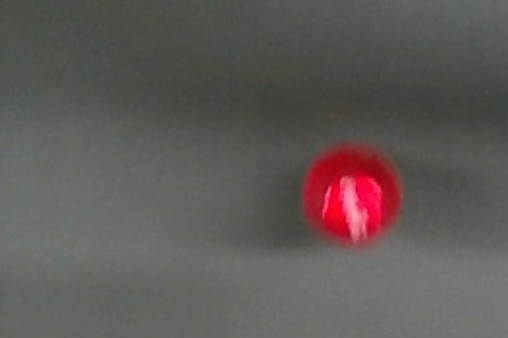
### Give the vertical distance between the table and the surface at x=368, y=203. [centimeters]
~9.2 cm

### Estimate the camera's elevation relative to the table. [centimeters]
~49.7 cm

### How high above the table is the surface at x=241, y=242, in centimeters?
~0.0 cm

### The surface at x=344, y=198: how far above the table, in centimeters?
~9.3 cm

